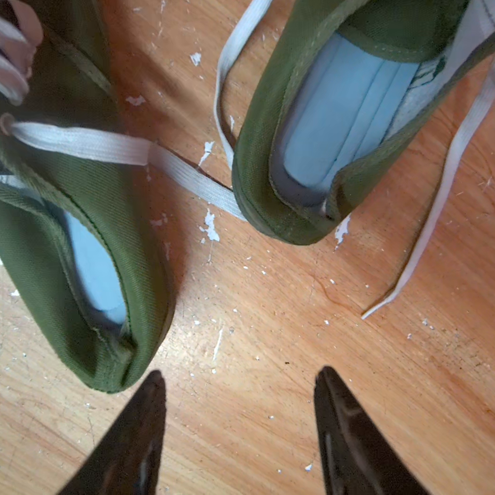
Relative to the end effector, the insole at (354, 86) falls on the right.
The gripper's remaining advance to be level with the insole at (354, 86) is 13.1 centimetres.
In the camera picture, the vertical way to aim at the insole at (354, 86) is up.
